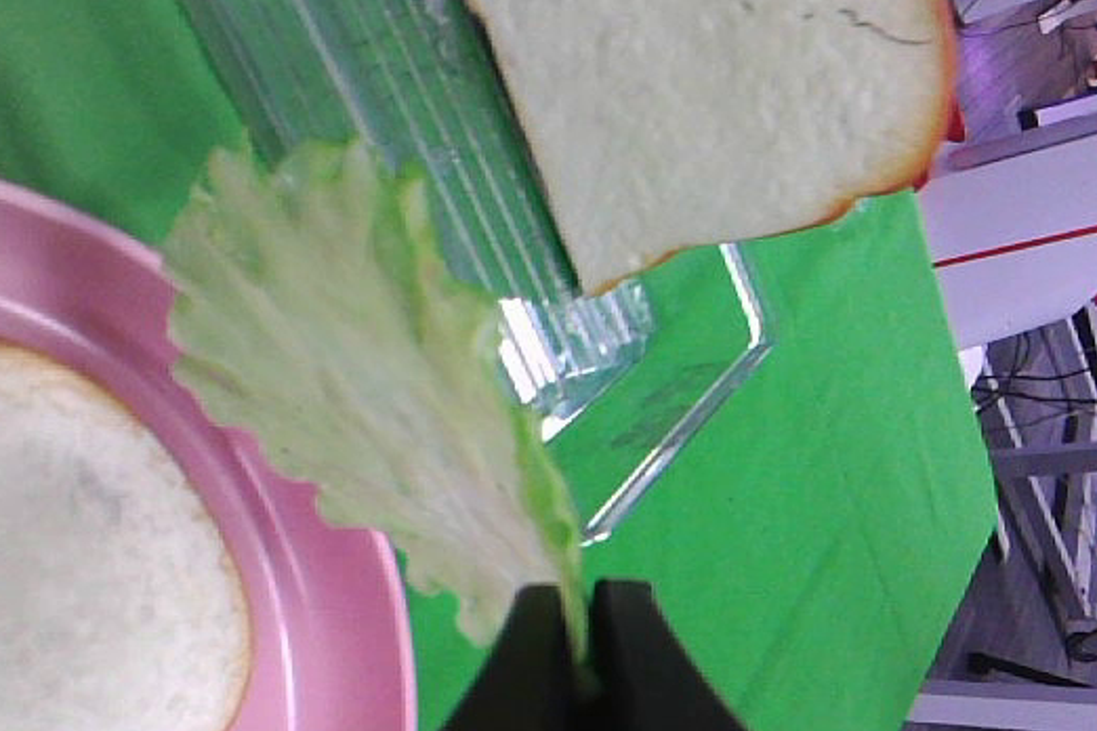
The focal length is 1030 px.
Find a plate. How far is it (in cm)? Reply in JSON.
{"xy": [5, 263], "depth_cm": 18.9}
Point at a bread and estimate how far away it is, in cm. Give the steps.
Location: (715, 82)
Edges: (524, 130), (946, 1)
Span in pixels = sqrt((946 - 524)**2 + (130 - 1)**2) = 441 px
Actual span ~ 13.0 cm
Distance from the camera = focal length * actual span / span in pixels = 1030 * 13.0 / 441 = 30.4 cm
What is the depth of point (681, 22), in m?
0.299
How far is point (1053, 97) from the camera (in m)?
3.888
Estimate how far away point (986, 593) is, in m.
2.773
